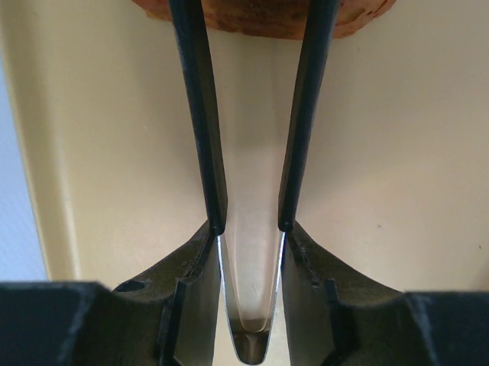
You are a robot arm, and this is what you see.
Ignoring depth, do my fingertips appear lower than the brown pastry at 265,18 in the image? yes
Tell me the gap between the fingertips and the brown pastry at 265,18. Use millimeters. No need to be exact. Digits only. 83
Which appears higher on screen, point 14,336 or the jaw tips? the jaw tips
